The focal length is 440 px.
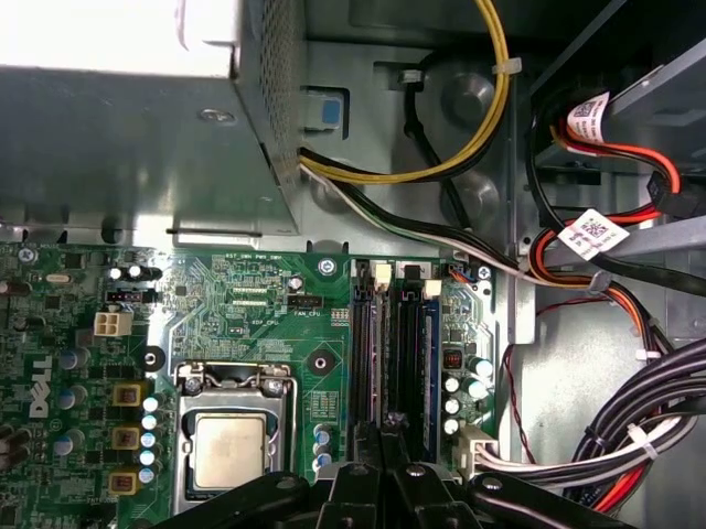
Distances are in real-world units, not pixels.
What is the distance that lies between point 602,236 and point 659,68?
0.054 meters

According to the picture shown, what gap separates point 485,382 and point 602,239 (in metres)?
0.089

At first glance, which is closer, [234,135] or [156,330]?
[234,135]

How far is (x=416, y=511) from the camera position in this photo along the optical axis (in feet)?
0.281

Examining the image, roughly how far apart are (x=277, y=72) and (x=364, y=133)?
0.383ft

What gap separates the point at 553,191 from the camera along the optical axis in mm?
214

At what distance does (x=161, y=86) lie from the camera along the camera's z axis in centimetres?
6.2

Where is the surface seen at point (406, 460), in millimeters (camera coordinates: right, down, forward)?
(15, 51, 117)

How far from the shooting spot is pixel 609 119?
153mm

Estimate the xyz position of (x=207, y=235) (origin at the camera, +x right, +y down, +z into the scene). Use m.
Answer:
(-0.066, -0.016, 0.201)

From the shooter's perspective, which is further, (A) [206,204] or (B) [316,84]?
(B) [316,84]

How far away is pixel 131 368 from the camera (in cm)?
19.1

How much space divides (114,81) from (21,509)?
0.208 m

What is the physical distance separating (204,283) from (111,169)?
0.095m

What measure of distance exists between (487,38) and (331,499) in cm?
21.1

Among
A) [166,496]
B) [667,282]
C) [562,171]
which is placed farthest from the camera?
[562,171]

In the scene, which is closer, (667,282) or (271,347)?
(667,282)

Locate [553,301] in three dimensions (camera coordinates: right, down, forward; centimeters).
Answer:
(10.1, 1.6, 21.9)

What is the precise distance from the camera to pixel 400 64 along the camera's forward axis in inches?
8.64

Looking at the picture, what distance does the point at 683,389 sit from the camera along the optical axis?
0.144m

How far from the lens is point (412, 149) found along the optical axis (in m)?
0.217

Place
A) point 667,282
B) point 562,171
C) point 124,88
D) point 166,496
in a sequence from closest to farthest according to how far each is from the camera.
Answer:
1. point 124,88
2. point 667,282
3. point 166,496
4. point 562,171

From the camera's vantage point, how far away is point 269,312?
197 mm
